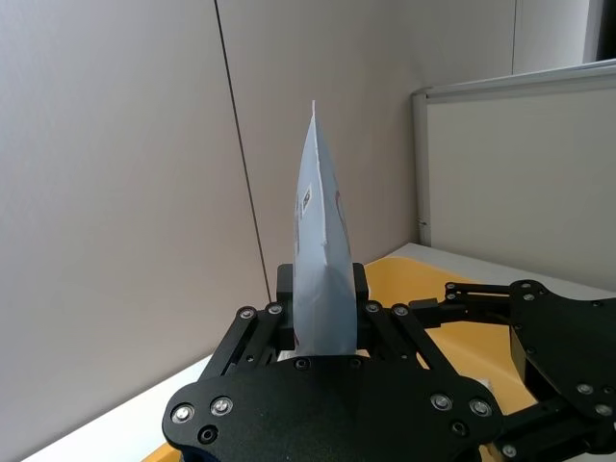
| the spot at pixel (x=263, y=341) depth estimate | 14cm |
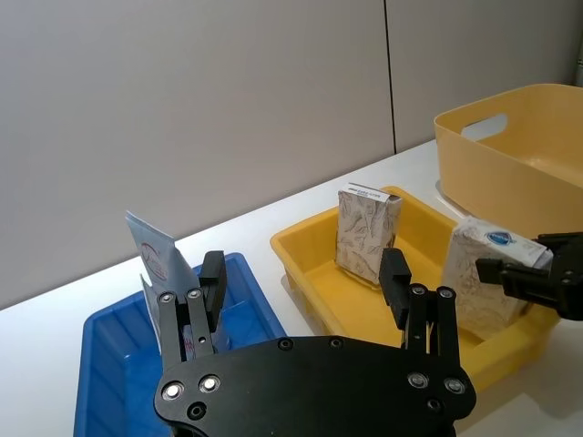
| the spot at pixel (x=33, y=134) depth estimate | 43cm |
